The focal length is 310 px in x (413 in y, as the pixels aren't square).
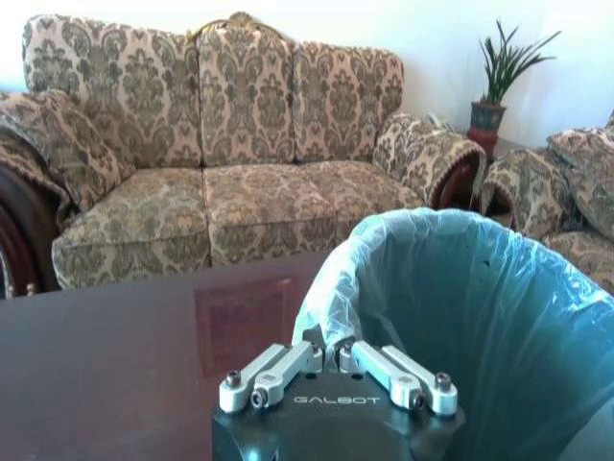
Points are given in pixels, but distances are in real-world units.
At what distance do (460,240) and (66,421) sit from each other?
2.122 ft

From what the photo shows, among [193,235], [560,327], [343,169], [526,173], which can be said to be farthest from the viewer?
[343,169]

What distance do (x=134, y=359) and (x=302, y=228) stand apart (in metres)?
0.801

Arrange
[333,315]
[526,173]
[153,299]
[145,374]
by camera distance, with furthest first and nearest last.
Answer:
[526,173], [153,299], [145,374], [333,315]

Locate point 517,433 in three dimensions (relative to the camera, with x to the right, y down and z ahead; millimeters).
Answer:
(186, 136, 276)

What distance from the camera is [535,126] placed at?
9.613 feet

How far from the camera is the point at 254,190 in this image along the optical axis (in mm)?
1434

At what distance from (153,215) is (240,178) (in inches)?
18.37

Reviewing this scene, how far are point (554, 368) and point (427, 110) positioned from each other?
249.1 cm

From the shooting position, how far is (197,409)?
556 mm

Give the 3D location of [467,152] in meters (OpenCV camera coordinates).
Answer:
(0.784, -0.297, 1.542)

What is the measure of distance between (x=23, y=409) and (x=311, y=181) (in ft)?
4.278

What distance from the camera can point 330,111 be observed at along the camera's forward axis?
1856 millimetres

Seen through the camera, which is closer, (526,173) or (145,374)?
(145,374)

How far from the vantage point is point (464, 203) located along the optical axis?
1.720m

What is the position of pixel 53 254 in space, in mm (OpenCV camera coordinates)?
(-904, 62, 1090)

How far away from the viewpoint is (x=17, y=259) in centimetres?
107.8

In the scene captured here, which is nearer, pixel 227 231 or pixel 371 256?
pixel 371 256

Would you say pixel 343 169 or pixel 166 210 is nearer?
pixel 166 210

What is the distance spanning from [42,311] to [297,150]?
1340 millimetres

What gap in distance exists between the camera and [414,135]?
1778 millimetres

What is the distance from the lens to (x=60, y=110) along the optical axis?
1.222 metres

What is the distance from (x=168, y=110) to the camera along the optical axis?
5.188 feet
